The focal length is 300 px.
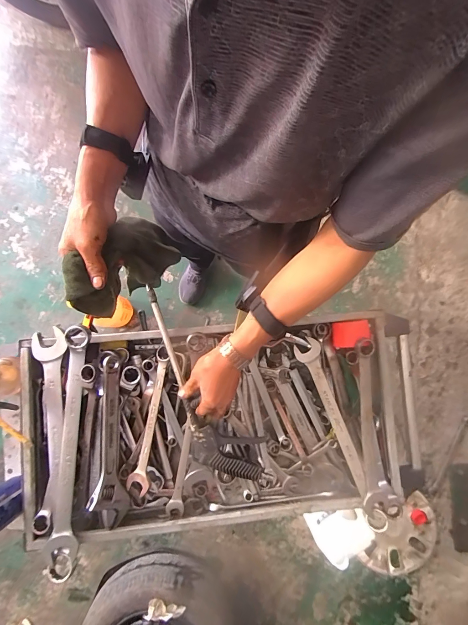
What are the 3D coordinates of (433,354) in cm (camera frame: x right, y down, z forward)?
(83.2, 17.6, 125.9)

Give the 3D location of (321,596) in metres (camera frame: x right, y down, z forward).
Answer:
(0.352, 1.137, 1.209)

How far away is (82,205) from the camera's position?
377mm

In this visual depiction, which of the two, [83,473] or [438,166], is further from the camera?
[83,473]

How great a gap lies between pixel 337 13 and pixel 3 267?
145.2 centimetres

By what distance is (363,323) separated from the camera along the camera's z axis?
1.789 ft

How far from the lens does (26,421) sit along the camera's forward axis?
0.509 metres

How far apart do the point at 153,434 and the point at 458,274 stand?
140.2cm

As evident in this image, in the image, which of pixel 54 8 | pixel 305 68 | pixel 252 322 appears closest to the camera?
pixel 305 68

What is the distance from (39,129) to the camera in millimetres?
1333

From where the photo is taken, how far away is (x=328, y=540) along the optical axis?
38.62 inches

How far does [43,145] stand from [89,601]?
73.49 inches

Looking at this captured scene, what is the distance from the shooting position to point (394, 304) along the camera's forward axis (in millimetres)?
1298

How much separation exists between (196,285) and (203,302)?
0.077 metres

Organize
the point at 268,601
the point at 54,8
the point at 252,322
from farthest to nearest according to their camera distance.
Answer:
the point at 54,8, the point at 268,601, the point at 252,322

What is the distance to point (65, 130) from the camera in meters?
1.286

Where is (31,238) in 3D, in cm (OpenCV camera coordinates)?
(-84.9, -30.8, 126.5)

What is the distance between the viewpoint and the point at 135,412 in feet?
1.741

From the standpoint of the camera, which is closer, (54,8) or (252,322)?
(252,322)

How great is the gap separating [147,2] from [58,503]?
0.617 metres

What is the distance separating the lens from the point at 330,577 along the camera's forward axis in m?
1.211

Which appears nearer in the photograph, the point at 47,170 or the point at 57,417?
the point at 57,417

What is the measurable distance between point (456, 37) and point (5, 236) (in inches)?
60.23
